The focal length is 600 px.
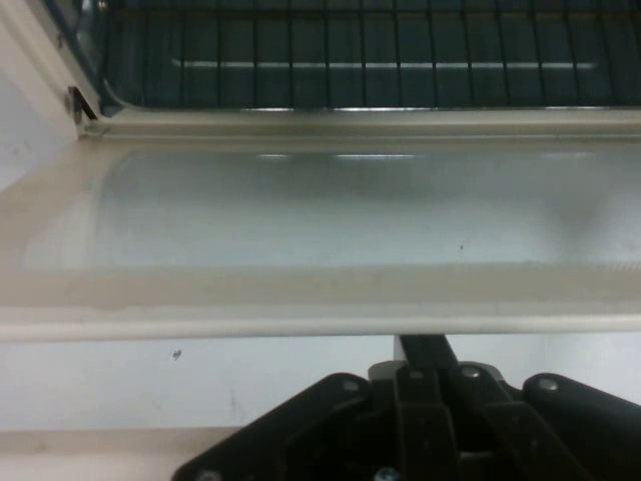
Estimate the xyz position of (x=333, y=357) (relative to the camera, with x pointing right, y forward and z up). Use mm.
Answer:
(7, 380, -74)

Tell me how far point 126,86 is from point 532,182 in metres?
0.280

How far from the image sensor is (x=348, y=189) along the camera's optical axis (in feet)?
1.364

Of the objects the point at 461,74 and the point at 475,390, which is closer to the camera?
the point at 475,390

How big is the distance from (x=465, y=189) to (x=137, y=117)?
8.78 inches

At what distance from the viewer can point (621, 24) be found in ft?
1.449

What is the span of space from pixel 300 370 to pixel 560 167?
0.229m

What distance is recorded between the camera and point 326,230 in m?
0.406

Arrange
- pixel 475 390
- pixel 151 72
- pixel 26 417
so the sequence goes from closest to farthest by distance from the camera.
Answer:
pixel 475 390 → pixel 26 417 → pixel 151 72

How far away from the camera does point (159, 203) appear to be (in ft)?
1.328

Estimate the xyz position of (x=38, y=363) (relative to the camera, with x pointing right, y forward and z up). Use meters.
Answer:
(-0.172, 0.371, -0.075)

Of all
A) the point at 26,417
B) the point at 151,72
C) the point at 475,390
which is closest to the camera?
the point at 475,390

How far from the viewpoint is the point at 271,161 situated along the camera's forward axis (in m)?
0.418

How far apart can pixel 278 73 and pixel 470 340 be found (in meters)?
0.222

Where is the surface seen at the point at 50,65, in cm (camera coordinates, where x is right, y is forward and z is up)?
(-14.1, 32.0, 9.1)

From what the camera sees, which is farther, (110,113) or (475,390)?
(110,113)

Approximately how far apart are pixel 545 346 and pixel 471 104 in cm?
17.0

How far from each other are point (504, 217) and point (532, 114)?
0.230 feet

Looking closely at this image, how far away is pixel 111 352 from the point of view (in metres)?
0.376

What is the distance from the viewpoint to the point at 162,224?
1.318 feet

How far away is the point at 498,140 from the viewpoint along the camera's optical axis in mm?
411

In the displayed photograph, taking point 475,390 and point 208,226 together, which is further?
point 208,226

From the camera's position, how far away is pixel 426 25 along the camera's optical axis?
437 millimetres
